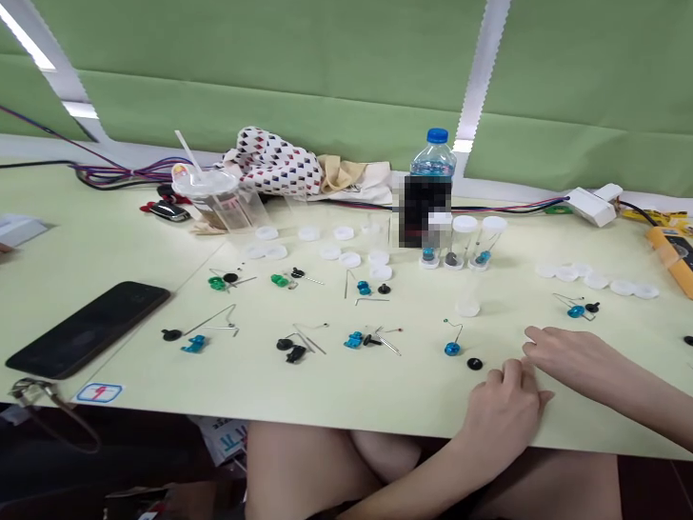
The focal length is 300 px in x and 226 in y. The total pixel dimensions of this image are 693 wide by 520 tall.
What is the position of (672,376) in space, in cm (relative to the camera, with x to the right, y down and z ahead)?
(42.2, 20.3, 30.1)

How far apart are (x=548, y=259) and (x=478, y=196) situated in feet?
0.773

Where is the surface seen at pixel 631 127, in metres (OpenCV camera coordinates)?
(0.471, -0.298, 0.414)

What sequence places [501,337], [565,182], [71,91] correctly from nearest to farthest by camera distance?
[501,337] → [565,182] → [71,91]

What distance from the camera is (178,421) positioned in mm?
965

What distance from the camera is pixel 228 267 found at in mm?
547

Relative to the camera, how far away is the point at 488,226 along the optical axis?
0.397m

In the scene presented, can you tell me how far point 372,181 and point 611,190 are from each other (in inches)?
19.01

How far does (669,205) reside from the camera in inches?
21.30

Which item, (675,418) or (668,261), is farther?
(668,261)

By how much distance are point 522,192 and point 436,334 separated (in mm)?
451

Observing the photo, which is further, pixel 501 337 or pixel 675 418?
pixel 501 337

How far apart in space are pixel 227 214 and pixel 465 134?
46.7 centimetres

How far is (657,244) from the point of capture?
18.13 inches

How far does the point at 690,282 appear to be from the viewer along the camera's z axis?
0.376m

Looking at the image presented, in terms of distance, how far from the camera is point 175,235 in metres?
0.633

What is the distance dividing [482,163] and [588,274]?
34.5 centimetres

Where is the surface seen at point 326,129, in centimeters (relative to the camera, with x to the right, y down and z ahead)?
(-3.1, -33.1, 61.5)

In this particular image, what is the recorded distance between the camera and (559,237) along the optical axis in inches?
20.40

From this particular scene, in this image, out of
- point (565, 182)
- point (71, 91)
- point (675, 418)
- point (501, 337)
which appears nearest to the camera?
point (675, 418)

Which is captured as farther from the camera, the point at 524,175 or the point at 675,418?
the point at 524,175

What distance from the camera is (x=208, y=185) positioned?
56.6 centimetres

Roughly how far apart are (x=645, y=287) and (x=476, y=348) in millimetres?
335
